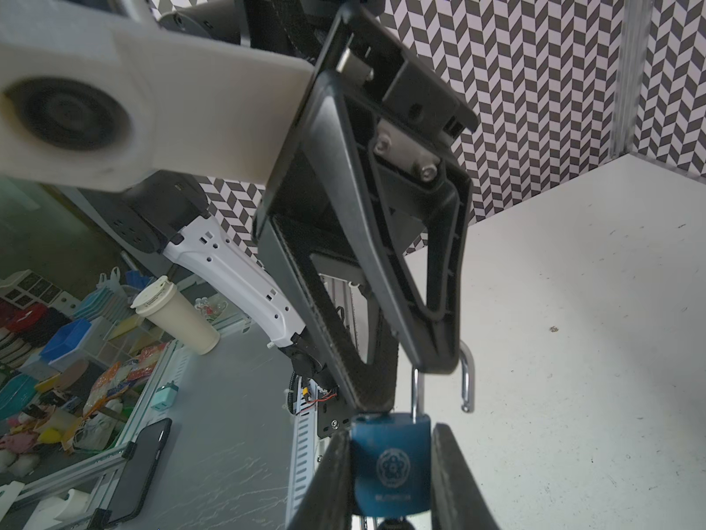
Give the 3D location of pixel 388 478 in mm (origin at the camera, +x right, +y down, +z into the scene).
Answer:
(10, 57, 79)

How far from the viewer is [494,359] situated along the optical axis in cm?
42.7

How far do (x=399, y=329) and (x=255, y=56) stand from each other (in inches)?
3.52

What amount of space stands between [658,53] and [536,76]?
0.720ft

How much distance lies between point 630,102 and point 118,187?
2.962ft

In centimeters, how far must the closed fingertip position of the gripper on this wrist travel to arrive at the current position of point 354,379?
2.4

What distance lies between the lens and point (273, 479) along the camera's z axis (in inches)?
18.10

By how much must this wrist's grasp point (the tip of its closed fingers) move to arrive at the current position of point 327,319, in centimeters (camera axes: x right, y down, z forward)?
(-1.7, -3.8, 1.0)

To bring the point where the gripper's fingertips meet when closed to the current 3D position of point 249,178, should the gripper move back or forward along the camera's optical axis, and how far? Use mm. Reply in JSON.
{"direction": "forward", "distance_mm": 36}

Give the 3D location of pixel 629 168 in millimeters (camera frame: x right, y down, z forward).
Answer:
(601, -200, 586)

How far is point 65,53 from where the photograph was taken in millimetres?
71

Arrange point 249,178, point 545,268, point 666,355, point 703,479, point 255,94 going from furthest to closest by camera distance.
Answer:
point 545,268 > point 666,355 > point 703,479 > point 249,178 > point 255,94

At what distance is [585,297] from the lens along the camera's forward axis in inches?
16.90

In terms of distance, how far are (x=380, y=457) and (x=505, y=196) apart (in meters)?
0.788

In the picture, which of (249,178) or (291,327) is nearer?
(249,178)

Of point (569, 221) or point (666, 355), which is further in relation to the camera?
point (569, 221)

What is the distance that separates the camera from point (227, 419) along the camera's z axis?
23.38 inches

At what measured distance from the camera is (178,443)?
23.95 inches

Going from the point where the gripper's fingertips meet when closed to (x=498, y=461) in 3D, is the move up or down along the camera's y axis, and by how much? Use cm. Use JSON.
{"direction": "down", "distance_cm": 17.3}

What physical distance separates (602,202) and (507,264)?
23.6 cm

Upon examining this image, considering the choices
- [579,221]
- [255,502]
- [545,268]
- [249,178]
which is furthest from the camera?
[579,221]

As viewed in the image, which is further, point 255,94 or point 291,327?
point 291,327

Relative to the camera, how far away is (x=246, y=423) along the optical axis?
1.853 ft

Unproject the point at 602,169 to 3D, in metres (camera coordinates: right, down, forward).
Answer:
(0.567, -0.206, 0.620)

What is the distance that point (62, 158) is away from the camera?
83 mm

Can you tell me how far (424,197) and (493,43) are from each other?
631 millimetres

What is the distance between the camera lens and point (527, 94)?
611mm
